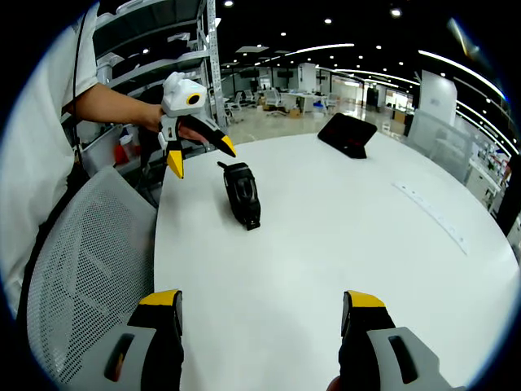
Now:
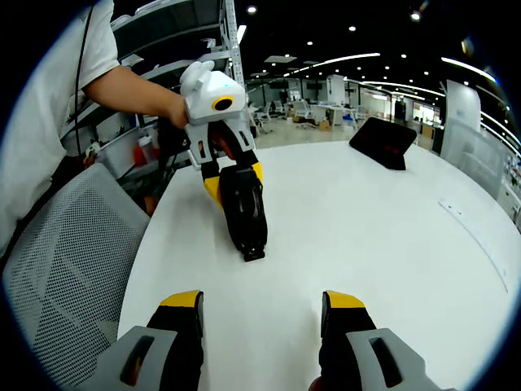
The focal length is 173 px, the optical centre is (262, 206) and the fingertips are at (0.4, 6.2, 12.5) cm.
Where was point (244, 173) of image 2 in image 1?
[244, 171]
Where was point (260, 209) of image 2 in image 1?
[255, 195]
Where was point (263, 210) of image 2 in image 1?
[256, 195]
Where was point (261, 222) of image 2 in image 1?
[258, 202]
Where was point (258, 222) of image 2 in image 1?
[256, 202]
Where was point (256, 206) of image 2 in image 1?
[253, 192]
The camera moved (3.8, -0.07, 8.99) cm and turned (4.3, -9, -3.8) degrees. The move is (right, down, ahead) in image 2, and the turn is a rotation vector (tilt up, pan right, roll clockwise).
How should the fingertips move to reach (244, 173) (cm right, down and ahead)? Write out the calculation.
Match in image 1: (244, 171)
Lens distortion: small
Without the rotation = (244, 171) rotated by (-4.3, 9, 3.8) degrees = (273, 184)
Parallax in x = 273 - 244 = 29 px
Pixels from centre = 273 - 262 = 11 px
Depth = (focal length × move right - pixels from centre × move ahead) / parallax = (173 × 3.8 - 11 × 8.99) / 29 = (657.4 - 98.89) / 29 = 558.51 / 29 = 19.3 cm
Right of the camera = (x - centre x) × depth / focal length = (244 - 262) × 19.3 / 173 = -2.0 cm
Down from the camera = (y - centre y) × depth / focal length = (173 - 206) × 19.3 / 173 = -3.7 cm
From the fingertips = (right, down, depth) - fingertips = (-2.0, -3.7, 19.3) - (0.4, 6.2, 12.5) = (-2.4, -9.9, 6.8) cm
Between the fingers? no
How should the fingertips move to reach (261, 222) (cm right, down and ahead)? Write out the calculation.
Match in image 1: (258, 202)
Lens distortion: small
Without the rotation = (258, 202) rotated by (-4.3, 9, 3.8) degrees = (285, 216)
Parallax in x = 285 - 261 = 24 px
Pixels from centre = 285 - 262 = 23 px
Depth = (focal length × move right - pixels from centre × move ahead) / parallax = (173 × 3.8 - 23 × 8.99) / 24 = (657.4 - 206.77) / 24 = 450.63 / 24 = 18.8 cm
Right of the camera = (x - centre x) × depth / focal length = (261 - 262) × 18.8 / 173 = -0.1 cm
Down from the camera = (y - centre y) × depth / focal length = (222 - 206) × 18.8 / 173 = 1.7 cm
From the fingertips = (right, down, depth) - fingertips = (-0.1, 1.7, 18.8) - (0.4, 6.2, 12.5) = (-0.5, -4.5, 6.3) cm
Between the fingers? no
